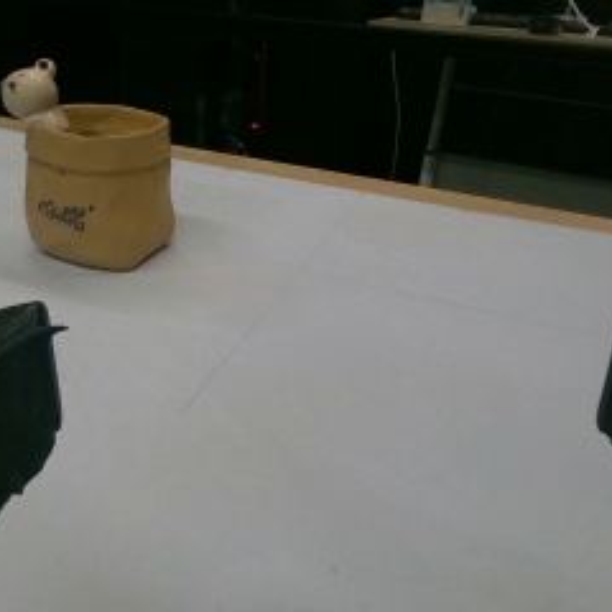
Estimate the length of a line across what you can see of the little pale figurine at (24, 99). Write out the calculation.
True span ≈ 2.5 cm
Opposite edges: (6, 104), (56, 93)
Apparent span = √((56 − 6)² + (104 − 93)²) = 51 px
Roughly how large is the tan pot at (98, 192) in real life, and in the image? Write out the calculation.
True span ≈ 7.8 cm
Opposite edges: (26, 187), (169, 187)
Apparent span = 169 − 26 = 143 px
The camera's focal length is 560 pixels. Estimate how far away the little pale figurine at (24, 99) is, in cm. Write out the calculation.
Depth = focal length × true span / apparent span = 560 × 2.5 / 51 = 27.5 cm
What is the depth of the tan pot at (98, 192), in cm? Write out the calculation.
Depth = focal length × true span / apparent span = 560 × 7.8 / 143 = 30.5 cm
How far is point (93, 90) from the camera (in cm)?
142.6
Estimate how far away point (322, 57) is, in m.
1.670
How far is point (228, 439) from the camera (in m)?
0.209
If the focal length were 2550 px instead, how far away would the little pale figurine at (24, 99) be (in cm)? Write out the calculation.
Depth = focal length × true span / apparent span = 2550 × 2.5 / 51 = 125.0 cm
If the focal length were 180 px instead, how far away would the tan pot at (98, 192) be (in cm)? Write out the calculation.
Depth = focal length × true span / apparent span = 180 × 7.8 / 143 = 9.8 cm
